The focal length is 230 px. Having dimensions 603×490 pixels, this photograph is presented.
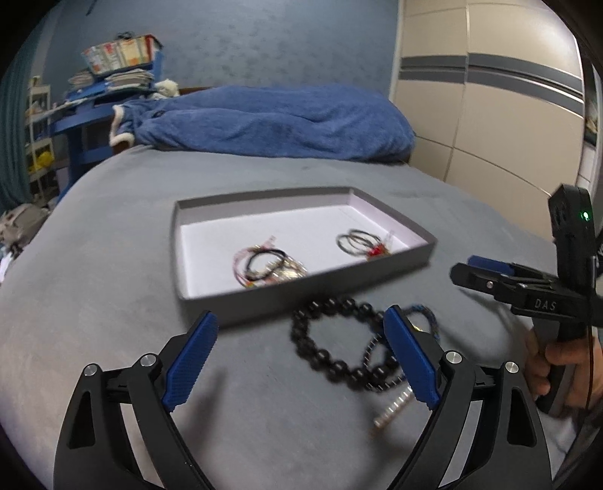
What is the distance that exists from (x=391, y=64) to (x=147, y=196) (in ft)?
7.299

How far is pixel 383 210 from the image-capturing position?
1.135ft

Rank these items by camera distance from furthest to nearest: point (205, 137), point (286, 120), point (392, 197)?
point (286, 120)
point (205, 137)
point (392, 197)

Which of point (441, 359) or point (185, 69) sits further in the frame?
point (185, 69)

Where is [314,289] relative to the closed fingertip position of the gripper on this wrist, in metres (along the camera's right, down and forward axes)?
(0.011, -0.002, 0.053)

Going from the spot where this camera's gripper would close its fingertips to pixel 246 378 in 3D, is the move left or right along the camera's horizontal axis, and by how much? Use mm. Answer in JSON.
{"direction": "left", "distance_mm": 36}

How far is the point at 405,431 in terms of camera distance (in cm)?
10.2

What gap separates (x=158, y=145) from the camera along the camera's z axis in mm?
725

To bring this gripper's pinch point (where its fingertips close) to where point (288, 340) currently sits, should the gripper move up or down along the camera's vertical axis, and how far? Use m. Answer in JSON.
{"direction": "down", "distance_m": 0.033}

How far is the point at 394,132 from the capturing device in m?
0.901

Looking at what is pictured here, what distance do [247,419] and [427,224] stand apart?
434 millimetres

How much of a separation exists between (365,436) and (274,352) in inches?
3.39

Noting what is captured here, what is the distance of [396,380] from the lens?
0.134 m

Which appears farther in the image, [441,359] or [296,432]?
[296,432]

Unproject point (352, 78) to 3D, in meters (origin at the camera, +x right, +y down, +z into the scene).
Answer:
(0.422, -1.416, 1.511)

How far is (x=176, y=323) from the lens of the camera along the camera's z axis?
0.517ft

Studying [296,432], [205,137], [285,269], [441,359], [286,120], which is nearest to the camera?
[441,359]

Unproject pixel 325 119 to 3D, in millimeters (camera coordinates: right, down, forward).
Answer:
(112, -600, 955)

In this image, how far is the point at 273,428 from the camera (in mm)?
104

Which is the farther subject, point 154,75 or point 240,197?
point 154,75

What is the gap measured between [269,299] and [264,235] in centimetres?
13.4

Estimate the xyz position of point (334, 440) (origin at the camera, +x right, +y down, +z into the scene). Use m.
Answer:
(0.019, 0.111, 0.100)

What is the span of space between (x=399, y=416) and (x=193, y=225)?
306mm

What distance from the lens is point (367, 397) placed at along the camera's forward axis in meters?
0.126

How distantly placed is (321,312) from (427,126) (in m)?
1.824

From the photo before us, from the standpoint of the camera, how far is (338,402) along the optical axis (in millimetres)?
123

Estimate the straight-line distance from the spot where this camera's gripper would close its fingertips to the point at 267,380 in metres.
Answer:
0.055
